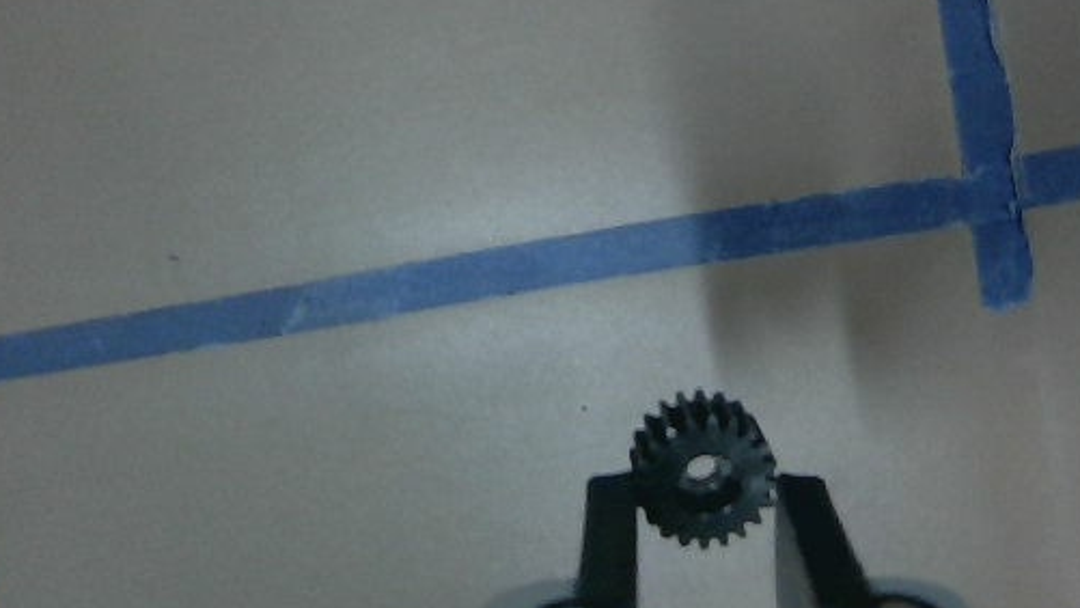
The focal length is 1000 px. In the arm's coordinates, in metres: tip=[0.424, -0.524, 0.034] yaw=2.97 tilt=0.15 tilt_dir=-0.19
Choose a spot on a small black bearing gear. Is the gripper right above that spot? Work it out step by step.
Small black bearing gear: at (701, 471)
Where the gripper would land: (705, 540)
Gap right in the picture ≈ -0.001 m
Gap up in the picture ≈ 0.007 m
Picture right, in the arm's axes = (cos(yaw), sin(yaw)) = (cos(2.97), sin(2.97)) = (-0.985, 0.171)
Picture up, in the arm's axes = (-sin(yaw), cos(yaw)) = (-0.171, -0.985)
Move = gap right × picture right + gap up × picture up = -0.001 × (-0.985, 0.171) + 0.007 × (-0.171, -0.985) = (0.000, -0.007) m
New position = tip + move = (0.424, -0.524) + (0.000, -0.007) = (0.424, -0.531) m
Distance to move = √(0.000² + (-0.007)²) = 0.007 m
Lined up (within 0.02 m)? 0.007 < 0.02, so yes
